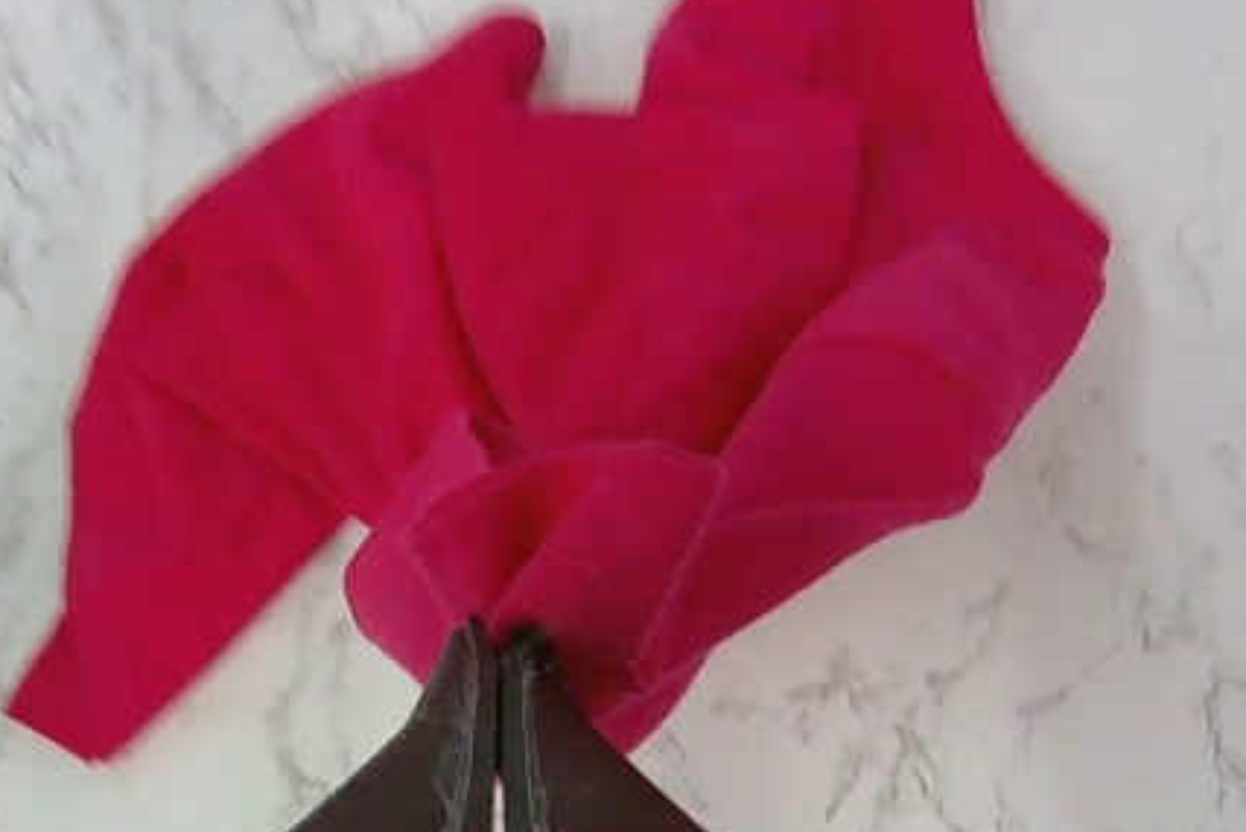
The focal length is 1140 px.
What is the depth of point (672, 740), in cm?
36.6
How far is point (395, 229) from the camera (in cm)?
40.9
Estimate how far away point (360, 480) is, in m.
0.397
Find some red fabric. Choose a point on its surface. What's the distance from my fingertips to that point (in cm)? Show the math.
Where the fingertips would meet: pixel (502, 658), depth ≈ 14.9 cm
Red fabric: pixel (623, 366), depth ≈ 37.5 cm
Ahead = object depth − fingertip depth = 37.5 − 14.9 = 22.6 cm
Right of the fingertips ≈ 3.7 cm
Down from the fingertips ≈ -6.4 cm
Total distance = √(ahead² + right² + down²) = √(22.6² + 3.7² + (-6.4)²) = 23.8 cm
